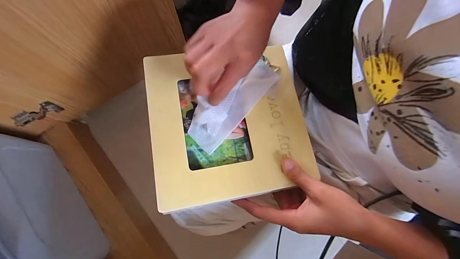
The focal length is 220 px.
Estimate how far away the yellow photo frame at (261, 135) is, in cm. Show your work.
Endpoints: (151, 144), (302, 113)
Actual size ≈ 20.0 cm
Size in the image = sqrt((302 - 151)^2 + (144 - 113)^2) = 154 px
Depth = focal length * actual size / size in the image = 220 * 20.0 / 154 = 28.6 cm
